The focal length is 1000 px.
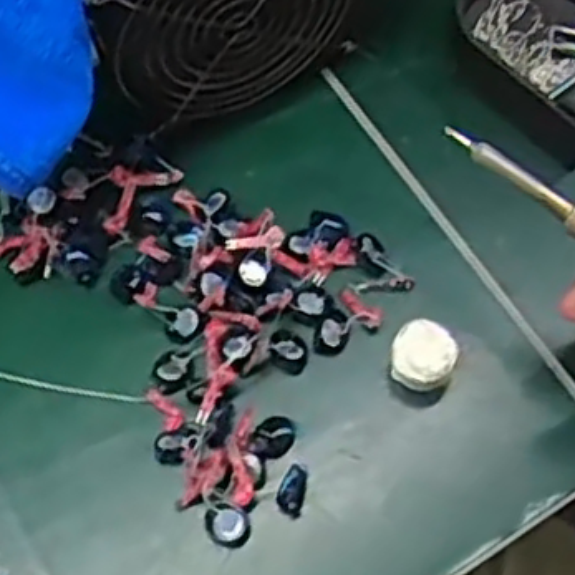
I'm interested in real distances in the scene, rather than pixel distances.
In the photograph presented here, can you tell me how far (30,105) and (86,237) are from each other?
0.099 m

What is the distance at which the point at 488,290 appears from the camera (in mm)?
446

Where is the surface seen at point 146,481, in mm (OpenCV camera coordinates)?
(-59, 81, 423)

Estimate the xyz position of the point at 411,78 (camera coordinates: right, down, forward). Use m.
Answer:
(0.061, -0.103, 0.492)

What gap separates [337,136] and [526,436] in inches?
6.59

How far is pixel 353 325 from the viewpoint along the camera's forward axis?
44.0 centimetres

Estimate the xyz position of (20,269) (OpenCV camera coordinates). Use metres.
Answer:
(-0.120, -0.008, 0.458)

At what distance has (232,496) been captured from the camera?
412 mm

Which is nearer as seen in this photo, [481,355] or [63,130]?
[63,130]

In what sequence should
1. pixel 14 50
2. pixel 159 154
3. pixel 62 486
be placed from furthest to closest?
pixel 159 154 > pixel 62 486 > pixel 14 50

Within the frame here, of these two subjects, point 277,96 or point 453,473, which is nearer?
point 453,473

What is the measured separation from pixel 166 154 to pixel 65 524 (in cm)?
17.3

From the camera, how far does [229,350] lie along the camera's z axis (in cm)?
43.4

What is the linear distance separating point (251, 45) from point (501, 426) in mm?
202

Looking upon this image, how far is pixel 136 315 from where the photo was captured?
1.469 feet

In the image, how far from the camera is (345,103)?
1.611 ft

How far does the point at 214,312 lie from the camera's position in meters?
0.443

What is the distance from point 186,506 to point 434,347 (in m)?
0.121

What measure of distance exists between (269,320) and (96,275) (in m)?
0.085

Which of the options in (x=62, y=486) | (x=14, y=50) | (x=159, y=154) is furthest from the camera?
(x=159, y=154)

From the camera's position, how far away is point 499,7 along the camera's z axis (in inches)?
19.25

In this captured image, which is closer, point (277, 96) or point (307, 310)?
point (307, 310)

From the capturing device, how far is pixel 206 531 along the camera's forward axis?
1.363ft
